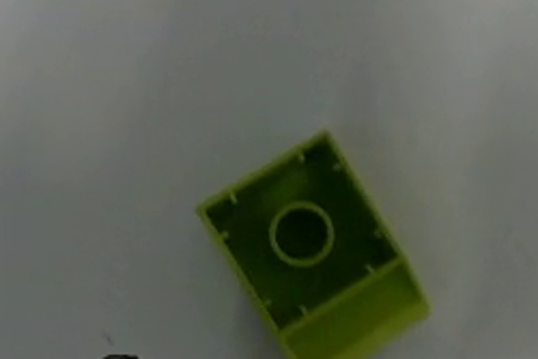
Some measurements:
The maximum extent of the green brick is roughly 45 millimeters.
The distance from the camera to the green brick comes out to 175 millimeters.
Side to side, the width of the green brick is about 30 millimeters.
